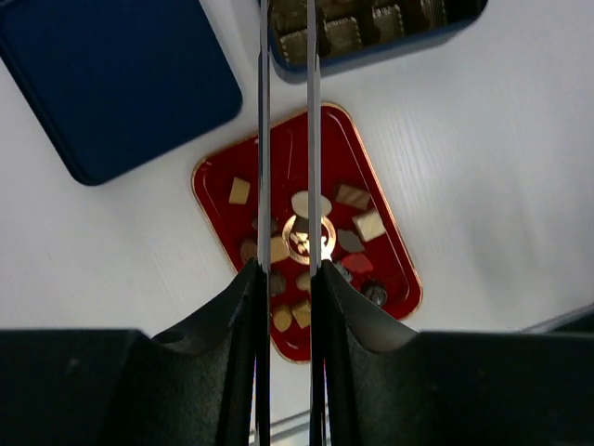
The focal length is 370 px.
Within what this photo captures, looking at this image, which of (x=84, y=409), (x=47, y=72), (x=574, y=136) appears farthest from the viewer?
(x=574, y=136)

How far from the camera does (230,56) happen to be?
349 millimetres

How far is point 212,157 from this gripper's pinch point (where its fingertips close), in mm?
233

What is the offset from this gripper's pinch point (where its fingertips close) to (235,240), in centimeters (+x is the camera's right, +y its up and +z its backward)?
(-6.1, 0.3, -22.6)

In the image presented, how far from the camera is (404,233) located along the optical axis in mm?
388

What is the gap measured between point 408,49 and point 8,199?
0.419m

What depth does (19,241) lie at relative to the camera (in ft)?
1.219

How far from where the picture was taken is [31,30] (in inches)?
13.27

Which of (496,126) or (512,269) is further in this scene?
(512,269)

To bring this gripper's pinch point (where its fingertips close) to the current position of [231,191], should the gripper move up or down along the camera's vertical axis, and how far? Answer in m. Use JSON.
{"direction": "up", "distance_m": 0.050}

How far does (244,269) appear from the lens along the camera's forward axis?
13.3 cm

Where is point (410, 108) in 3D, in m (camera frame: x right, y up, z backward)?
(0.114, 0.117, -0.365)

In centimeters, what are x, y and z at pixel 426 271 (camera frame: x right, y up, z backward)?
(14.0, -5.1, -39.7)

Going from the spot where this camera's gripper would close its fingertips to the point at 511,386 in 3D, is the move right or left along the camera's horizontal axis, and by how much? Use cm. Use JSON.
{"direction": "right", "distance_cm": 2.2}

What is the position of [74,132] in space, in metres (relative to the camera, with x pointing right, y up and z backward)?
(-0.219, 0.091, -0.355)

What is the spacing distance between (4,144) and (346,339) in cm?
42.2

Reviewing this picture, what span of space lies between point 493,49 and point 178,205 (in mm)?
353

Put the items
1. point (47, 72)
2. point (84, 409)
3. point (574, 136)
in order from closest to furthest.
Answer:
point (84, 409)
point (47, 72)
point (574, 136)

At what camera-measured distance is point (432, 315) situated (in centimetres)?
40.6

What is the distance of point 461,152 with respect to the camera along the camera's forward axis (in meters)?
0.376

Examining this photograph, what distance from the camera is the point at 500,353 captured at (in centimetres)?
3.3

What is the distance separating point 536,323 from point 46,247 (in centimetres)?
54.4

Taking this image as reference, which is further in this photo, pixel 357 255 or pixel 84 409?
pixel 357 255

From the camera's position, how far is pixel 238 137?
14.29 inches

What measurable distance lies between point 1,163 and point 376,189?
37.4cm

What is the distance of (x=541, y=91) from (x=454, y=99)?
0.092 metres

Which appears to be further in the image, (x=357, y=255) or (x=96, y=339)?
(x=357, y=255)
